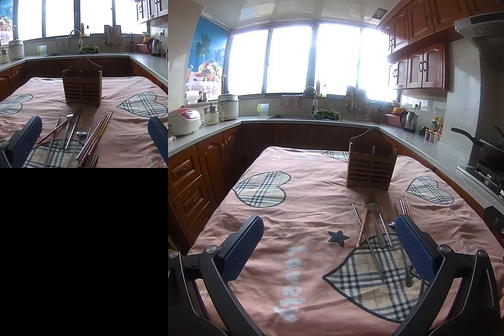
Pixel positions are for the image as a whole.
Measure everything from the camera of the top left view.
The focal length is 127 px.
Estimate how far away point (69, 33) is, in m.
2.201
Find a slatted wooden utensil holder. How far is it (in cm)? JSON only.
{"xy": [82, 90], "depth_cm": 48.3}
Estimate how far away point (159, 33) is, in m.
1.657
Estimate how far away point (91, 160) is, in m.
0.241
